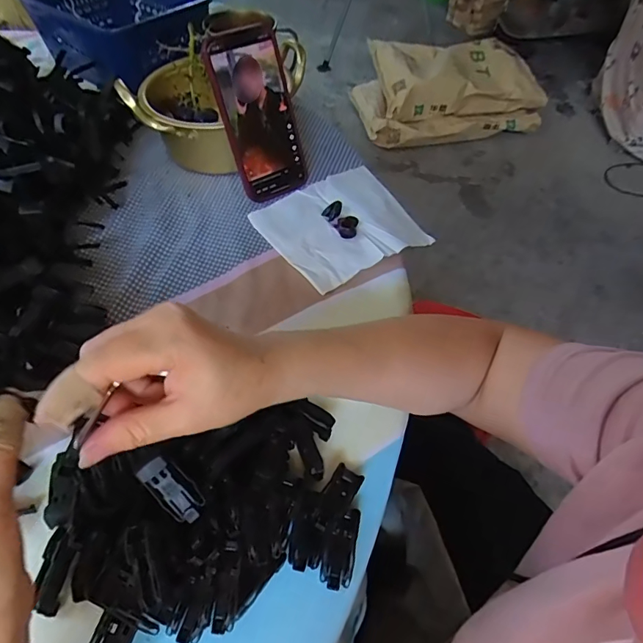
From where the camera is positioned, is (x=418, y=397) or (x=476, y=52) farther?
(x=476, y=52)

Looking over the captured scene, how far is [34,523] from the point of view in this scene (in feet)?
0.983

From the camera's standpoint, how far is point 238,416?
0.841 feet

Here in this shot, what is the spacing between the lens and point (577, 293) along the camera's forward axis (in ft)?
5.135

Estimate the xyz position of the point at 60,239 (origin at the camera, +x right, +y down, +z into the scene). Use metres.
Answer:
(-0.252, -0.079, 0.440)

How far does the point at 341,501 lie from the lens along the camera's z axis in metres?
0.317

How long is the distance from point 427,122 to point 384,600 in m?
1.942

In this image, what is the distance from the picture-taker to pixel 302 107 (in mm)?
647

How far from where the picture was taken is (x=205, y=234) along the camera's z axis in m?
0.485

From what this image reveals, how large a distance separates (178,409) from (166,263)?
0.260 meters

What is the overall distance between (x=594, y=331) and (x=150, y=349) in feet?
5.326

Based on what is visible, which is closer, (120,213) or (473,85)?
(120,213)

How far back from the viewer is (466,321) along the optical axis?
1.235 feet

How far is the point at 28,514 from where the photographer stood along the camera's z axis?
0.998 ft

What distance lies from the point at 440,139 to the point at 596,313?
1.029 metres

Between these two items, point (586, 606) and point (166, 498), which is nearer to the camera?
point (586, 606)

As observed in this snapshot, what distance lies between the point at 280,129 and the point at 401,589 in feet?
2.050

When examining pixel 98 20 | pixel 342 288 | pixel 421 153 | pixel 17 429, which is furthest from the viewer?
pixel 421 153

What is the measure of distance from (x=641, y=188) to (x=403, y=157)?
3.308 feet

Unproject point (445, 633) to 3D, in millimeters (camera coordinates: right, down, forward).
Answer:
(141, 357, 522)

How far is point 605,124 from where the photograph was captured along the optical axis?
7.275ft

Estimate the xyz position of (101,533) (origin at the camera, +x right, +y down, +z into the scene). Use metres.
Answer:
(-0.132, 0.127, 0.274)

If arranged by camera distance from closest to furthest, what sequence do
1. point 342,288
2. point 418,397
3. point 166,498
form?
1. point 166,498
2. point 418,397
3. point 342,288
